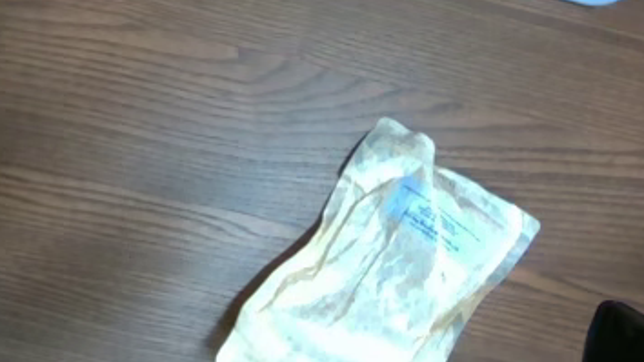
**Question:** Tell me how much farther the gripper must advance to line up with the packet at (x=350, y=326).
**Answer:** 24.0 cm

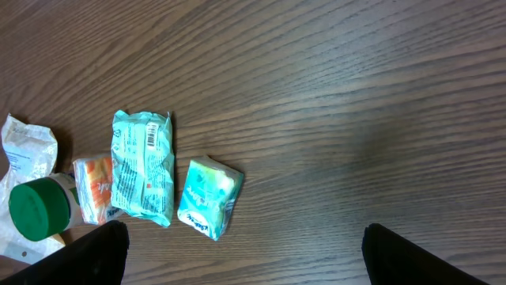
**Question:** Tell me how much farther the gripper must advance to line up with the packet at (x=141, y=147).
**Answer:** 18.6 cm

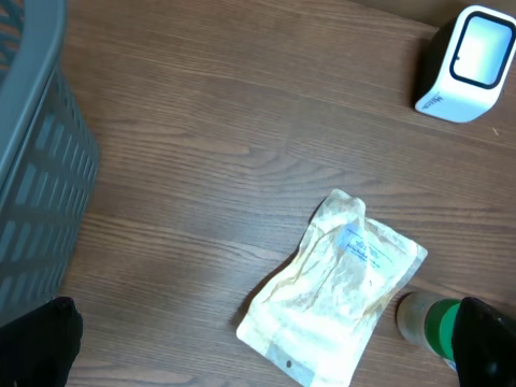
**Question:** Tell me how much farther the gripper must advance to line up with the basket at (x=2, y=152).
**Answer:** 7.9 cm

